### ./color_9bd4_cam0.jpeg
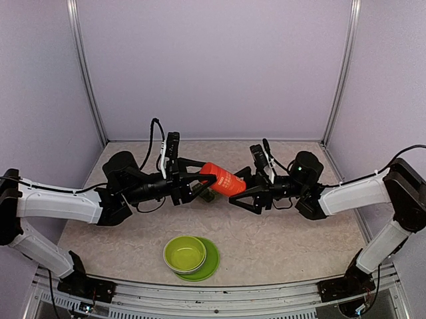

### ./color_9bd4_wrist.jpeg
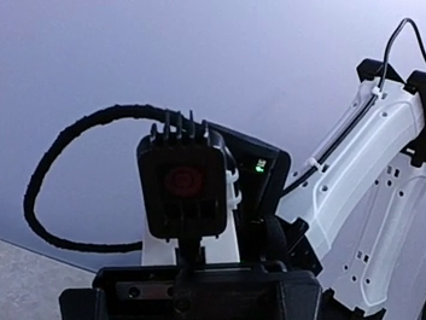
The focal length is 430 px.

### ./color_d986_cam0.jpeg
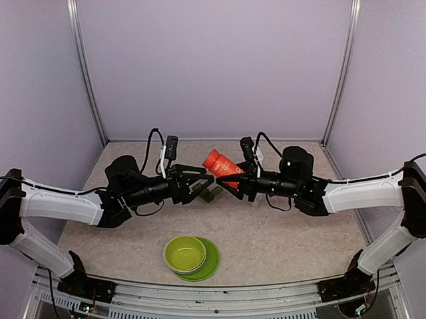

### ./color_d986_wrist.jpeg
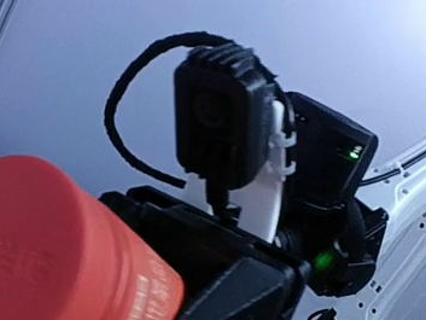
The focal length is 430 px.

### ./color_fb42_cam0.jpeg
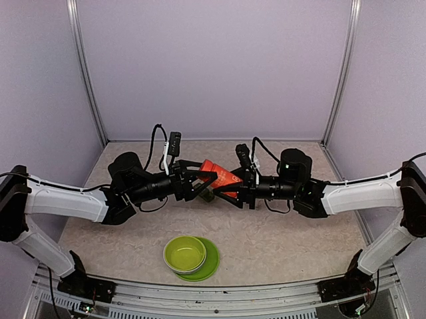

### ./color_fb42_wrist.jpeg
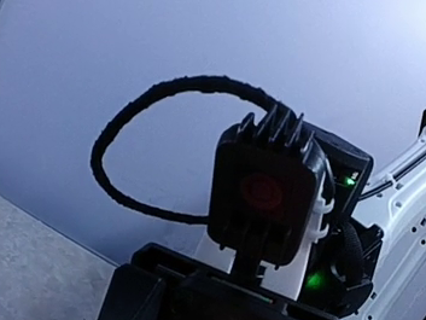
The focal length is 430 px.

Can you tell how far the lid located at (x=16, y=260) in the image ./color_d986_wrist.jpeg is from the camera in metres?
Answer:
about 0.078 m
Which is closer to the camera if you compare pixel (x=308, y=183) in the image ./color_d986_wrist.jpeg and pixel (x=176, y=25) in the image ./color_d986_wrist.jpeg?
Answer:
pixel (x=308, y=183) in the image ./color_d986_wrist.jpeg
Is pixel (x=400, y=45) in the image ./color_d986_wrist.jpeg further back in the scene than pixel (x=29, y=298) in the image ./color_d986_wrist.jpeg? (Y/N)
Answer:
Y
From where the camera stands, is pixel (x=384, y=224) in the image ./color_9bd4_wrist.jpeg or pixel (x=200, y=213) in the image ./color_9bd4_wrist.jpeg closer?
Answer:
pixel (x=200, y=213) in the image ./color_9bd4_wrist.jpeg
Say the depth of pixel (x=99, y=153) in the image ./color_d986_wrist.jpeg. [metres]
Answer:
about 0.750 m
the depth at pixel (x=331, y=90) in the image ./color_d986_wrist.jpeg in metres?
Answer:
about 0.673 m
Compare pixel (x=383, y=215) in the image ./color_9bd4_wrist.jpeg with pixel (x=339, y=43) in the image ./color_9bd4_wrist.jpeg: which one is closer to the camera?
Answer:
pixel (x=383, y=215) in the image ./color_9bd4_wrist.jpeg
